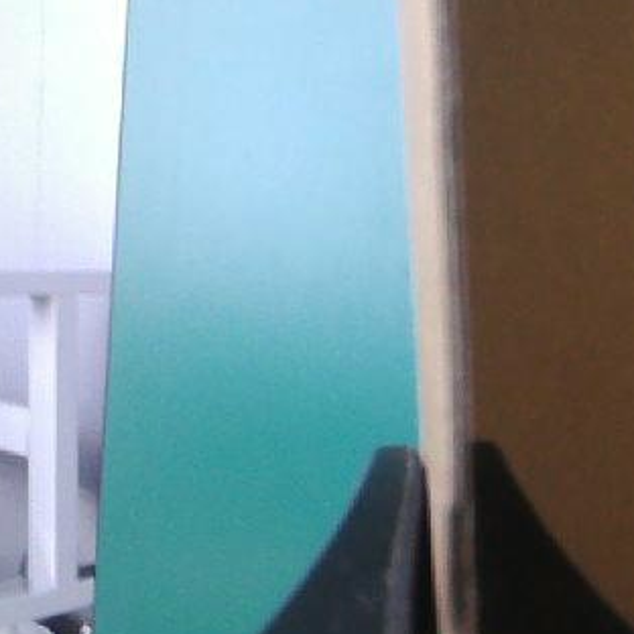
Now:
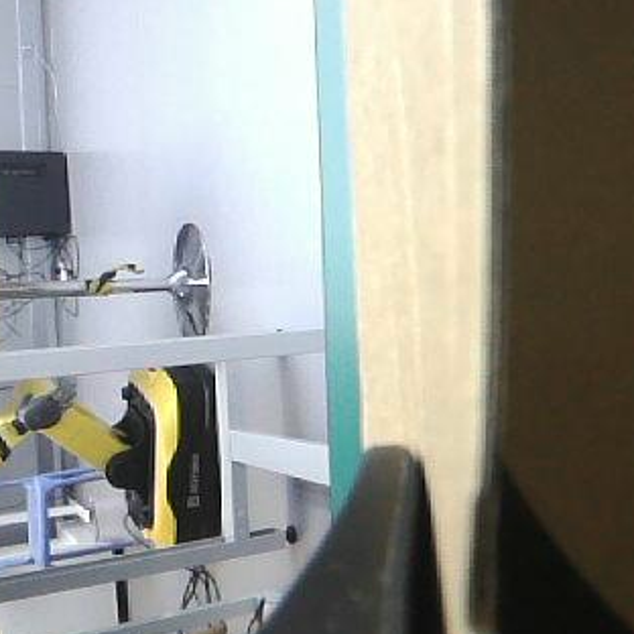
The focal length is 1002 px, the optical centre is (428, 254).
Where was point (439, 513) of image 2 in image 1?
moved
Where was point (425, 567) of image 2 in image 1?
on the gripper
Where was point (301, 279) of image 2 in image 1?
out of view
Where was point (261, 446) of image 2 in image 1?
out of view
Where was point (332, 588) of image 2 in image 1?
on the gripper
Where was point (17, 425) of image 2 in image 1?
out of view
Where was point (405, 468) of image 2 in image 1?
on the gripper
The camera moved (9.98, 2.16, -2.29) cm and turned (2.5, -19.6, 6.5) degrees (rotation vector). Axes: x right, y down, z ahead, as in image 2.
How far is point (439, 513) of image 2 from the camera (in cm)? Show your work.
Same point in image 1: it moved, so can't triangulate
Depth by eye ≈ 10.0 cm
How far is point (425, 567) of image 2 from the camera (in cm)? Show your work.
Same point in image 1: it moves with the camera, so can't triangulate
Depth by eye ≈ 9.6 cm
